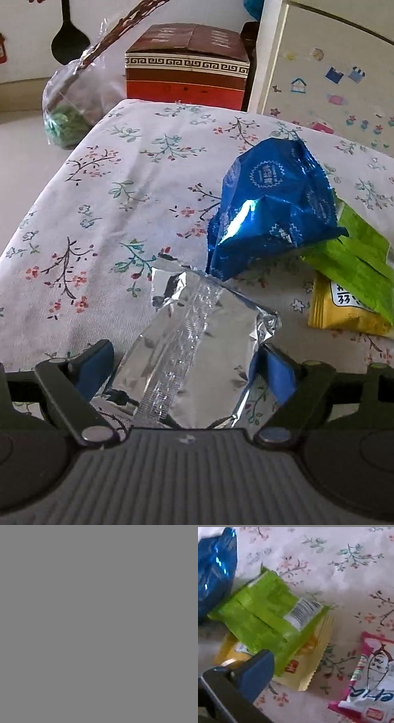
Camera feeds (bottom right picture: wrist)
Q: what is distance of the pink-edged packet near <386, 691> to the camera
I need it in centimetres. Write numbers in words.
A: sixteen centimetres
Q: How far apart, point to point, are the blue bag near <204, 579> and the pink-edged packet near <386, 691> (centimetres)? Write numbers in words.
A: sixteen centimetres
Q: What's the distance to the blue bag near <204, 579> from the camera position (centimetres)? Write numbers in words.
A: twenty centimetres
Q: depth of point <346, 650>
I need it in centimetres. Write numbers in words.
A: twenty-one centimetres
Q: Estimate depth: point <220, 657>. I need it in centimetres. Write numbers in words.
A: twenty-two centimetres
Q: From the viewpoint of this shot, is point <323, 584> under 40 centimetres away? Return a boolean.
A: true
